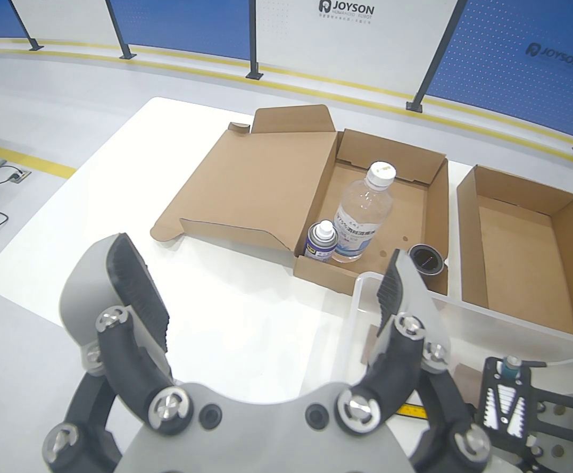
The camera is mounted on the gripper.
[request] Say whether the carton located at (247, 184) is located less than 1 m from the camera that shot this. True or false?
[reply] true
[request] Hey, which is nearer the camera, pixel (390, 92) or pixel (8, 353)? Reply in plain English.
[reply] Pixel (8, 353), it seems.
[request] Is pixel (478, 114) nearer to the point the photo was taken from than pixel (343, 432)? True or false?
[reply] false
[request] What's the distance to pixel (488, 122) from the camera position in metres? Reply in plain English.
[reply] Around 2.13 m.
